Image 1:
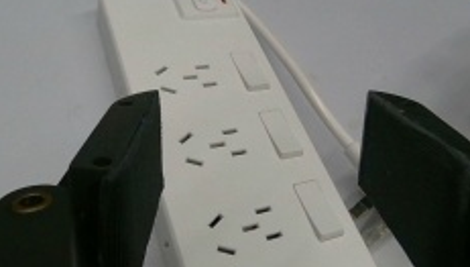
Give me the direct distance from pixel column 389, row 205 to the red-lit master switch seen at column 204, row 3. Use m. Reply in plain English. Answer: The Euclidean distance from pixel column 389, row 205 to the red-lit master switch seen at column 204, row 3 measures 0.206 meters.
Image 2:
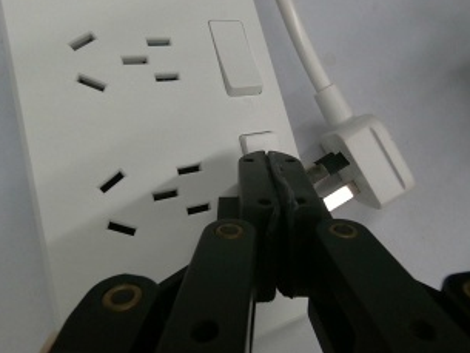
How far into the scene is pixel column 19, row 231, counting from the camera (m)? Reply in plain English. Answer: Seen from the camera, pixel column 19, row 231 lies at a depth of 0.107 meters.
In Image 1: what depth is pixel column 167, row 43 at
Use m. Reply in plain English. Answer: Relative to the camera, pixel column 167, row 43 sits at a depth of 0.248 meters.
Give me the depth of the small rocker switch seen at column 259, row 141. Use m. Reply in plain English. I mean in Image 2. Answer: The distance from the camera to the small rocker switch seen at column 259, row 141 comes out to 0.115 meters.
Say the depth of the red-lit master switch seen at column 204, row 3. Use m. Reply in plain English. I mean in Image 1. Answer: The red-lit master switch seen at column 204, row 3 lies at roughly 0.271 meters from the camera.
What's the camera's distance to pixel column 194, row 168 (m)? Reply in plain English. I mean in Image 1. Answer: As far as I can tell, pixel column 194, row 168 is 0.206 meters from the camera.
